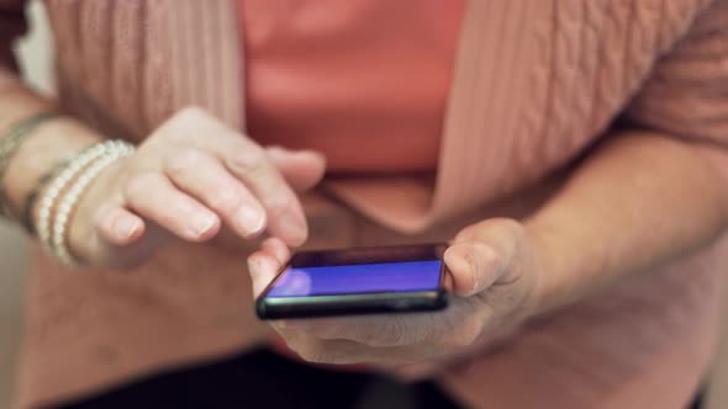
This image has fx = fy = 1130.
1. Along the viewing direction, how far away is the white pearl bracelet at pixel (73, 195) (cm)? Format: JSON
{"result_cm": 51.7}
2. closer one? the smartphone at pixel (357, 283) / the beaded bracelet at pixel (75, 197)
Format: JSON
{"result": "smartphone"}
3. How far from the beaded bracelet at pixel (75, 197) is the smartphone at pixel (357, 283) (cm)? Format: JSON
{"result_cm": 17.6}
